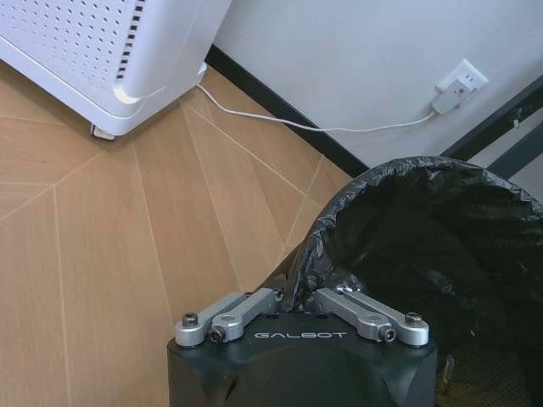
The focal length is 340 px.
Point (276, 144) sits 94 centimeters from the camera.
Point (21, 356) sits 40 centimeters from the camera.
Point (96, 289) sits 48 centimeters from the camera.
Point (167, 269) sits 56 centimeters from the camera.
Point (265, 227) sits 74 centimeters from the camera.
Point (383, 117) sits 93 centimeters from the camera.
